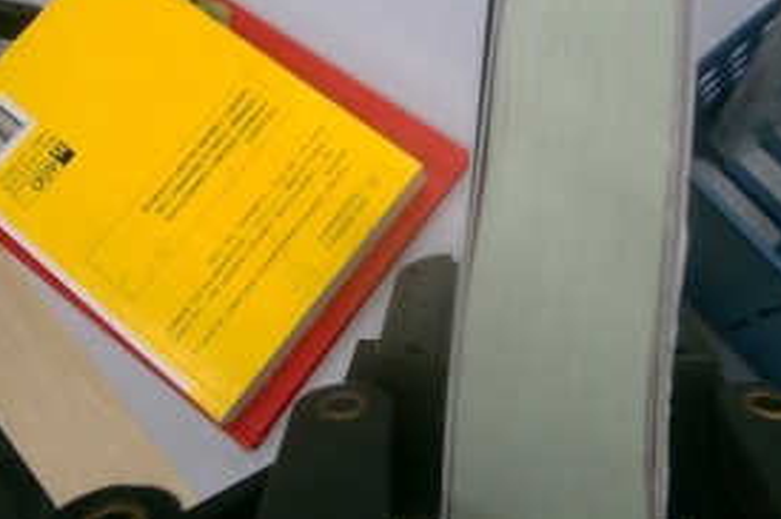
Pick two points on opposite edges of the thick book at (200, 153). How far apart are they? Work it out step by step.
Physical size ≈ 16.5 cm
Edge pixels: (81, 303), (289, 43)
Apparent size = √((289 - 81)² + (303 - 43)²) = 333 px
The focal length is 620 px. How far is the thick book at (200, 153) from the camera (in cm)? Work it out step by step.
Depth = focal length · physical size / apparent size = 620 · 16.5 / 333 = 30.7 cm
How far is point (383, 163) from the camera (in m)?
0.287
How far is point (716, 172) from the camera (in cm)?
30.1
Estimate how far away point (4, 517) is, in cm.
38.3
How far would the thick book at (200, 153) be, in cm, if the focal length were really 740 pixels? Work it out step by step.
Depth = focal length · physical size / apparent size = 740 · 16.5 / 333 = 36.7 cm
